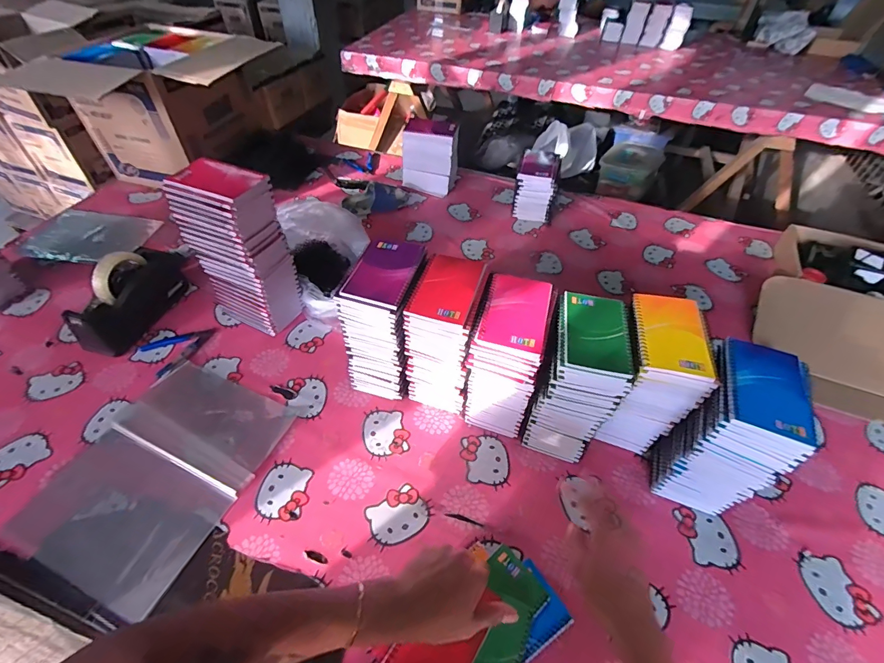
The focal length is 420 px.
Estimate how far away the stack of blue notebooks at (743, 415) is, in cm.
55.7
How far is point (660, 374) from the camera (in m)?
0.559
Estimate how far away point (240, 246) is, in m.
0.676
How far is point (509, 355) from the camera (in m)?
0.580
